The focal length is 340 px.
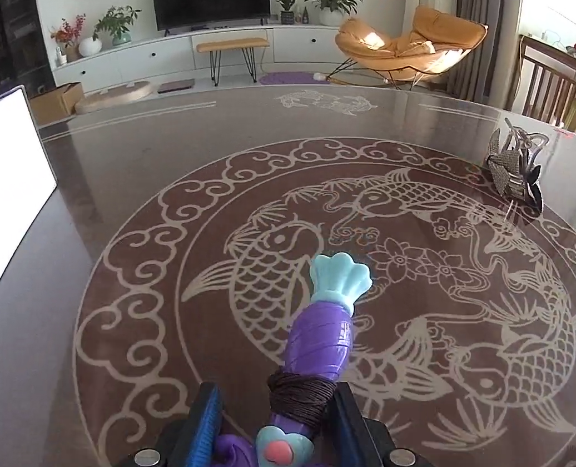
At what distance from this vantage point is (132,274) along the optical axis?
18.0cm

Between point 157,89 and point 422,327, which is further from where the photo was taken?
point 157,89

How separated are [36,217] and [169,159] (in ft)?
0.413

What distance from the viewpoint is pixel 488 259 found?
0.195m

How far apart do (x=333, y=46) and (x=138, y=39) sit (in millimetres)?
1527

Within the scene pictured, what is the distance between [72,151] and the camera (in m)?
0.329

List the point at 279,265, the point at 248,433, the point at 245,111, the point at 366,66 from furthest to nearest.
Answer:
1. the point at 366,66
2. the point at 245,111
3. the point at 279,265
4. the point at 248,433

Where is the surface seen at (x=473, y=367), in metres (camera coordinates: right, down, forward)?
(0.090, 0.059, 0.136)

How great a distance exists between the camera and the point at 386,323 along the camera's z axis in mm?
156

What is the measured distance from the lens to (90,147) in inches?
13.01

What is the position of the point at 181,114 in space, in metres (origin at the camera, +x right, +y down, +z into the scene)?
(-0.122, -0.146, 0.379)

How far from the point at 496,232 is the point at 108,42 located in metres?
2.999

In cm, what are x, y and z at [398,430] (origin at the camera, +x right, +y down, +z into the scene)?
(4.6, 7.6, 11.5)

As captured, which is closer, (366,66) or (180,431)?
(180,431)

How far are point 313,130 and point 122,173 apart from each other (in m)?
0.182

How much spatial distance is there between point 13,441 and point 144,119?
37.0 cm

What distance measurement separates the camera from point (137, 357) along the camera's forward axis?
13.9 centimetres

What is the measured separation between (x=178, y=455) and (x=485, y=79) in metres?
2.702

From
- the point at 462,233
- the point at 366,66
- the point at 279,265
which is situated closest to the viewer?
the point at 279,265

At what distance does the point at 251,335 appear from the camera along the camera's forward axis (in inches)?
5.91

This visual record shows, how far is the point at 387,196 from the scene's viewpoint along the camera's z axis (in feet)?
0.787

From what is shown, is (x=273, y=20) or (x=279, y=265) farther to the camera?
(x=273, y=20)

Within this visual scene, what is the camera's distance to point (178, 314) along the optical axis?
0.158 metres
